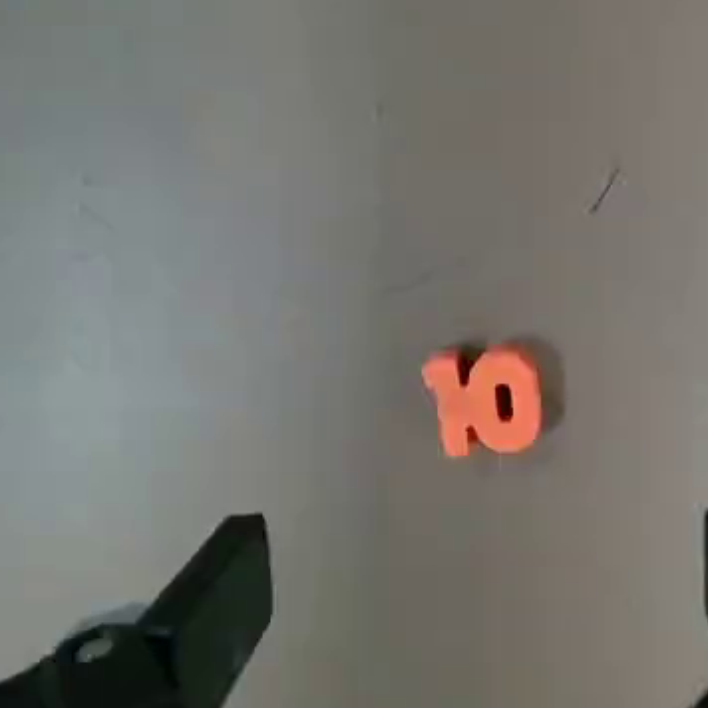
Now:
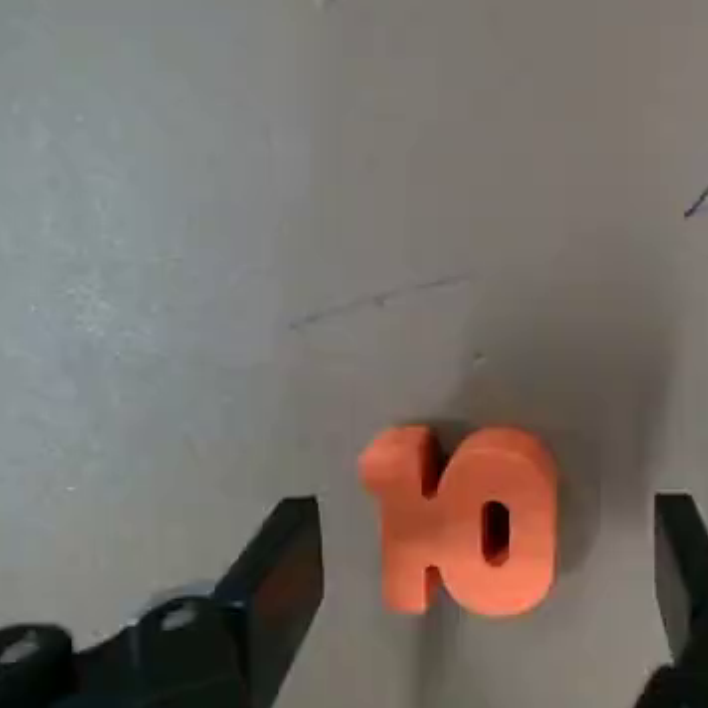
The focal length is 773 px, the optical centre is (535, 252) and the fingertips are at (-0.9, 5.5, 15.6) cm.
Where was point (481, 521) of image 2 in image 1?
[495, 396]
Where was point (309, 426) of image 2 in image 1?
[387, 357]
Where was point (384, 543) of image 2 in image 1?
[440, 417]
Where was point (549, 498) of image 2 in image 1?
[533, 378]
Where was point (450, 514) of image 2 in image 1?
[477, 395]
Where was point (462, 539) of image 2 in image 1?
[485, 408]
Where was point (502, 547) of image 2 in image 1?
[508, 410]
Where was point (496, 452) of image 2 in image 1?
[500, 357]
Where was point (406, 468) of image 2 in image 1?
[449, 372]
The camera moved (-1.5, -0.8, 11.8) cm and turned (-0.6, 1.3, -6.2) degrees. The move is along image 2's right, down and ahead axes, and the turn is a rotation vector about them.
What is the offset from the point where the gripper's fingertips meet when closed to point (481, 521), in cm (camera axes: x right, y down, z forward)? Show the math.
In image 1: (495, 396)
Lens distortion: small
Without the rotation = (495, 396) rotated by (0.6, -1.3, 6.2) degrees = (463, 382)
Disparity in y = 382 − 521 = -139 px
Pixels from centre = 382 − 252 = 130 px
Depth = (focal length × move down − pixels from centre × move ahead) ÷ disparity = (773 × (-0.8) − 130 × 11.8) ÷ (-139) = (-618.4 − 1534) ÷ (-139) = -2152.4 ÷ (-139) = 15.5 cm
Right of the camera = (x − centre x) × depth ÷ focal length = (481 − 535) × 15.5 ÷ 773 = -1.1 cm
Down from the camera = (y − centre y) × depth ÷ focal length = (521 − 252) × 15.5 ÷ 773 = 5.4 cm
Offset = (right, down, depth) − fingertips = (-1.1, 5.4, 15.5) − (-0.9, 5.5, 15.6) = (-0.2, -0.1, -0.1) cm
Is that point where the fingertips would close? yes
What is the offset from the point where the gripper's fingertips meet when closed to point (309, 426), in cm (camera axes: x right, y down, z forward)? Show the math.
In image 1: (387, 357)
Lens distortion: small
Without the rotation = (387, 357) rotated by (0.6, -1.3, 6.2) degrees = (359, 332)
Disparity in y = 332 − 426 = -94 px
Pixels from centre = 332 − 252 = 80 px
Depth = (focal length × move down − pixels from centre × move ahead) ÷ disparity = (773 × (-0.8) − 80 × 11.8) ÷ (-94) = (-618.4 − 944) ÷ (-94) = -1562.4 ÷ (-94) = 16.6 cm
Right of the camera = (x − centre x) × depth ÷ focal length = (309 − 535) × 16.6 ÷ 773 = -4.9 cm
Down from the camera = (y − centre y) × depth ÷ focal length = (426 − 252) × 16.6 ÷ 773 = 3.7 cm
Offset = (right, down, depth) − fingertips = (-4.9, 3.7, 16.6) − (-0.9, 5.5, 15.6) = (-4.0, -1.8, 1.0) cm
Is that point where the fingertips would close? maybe
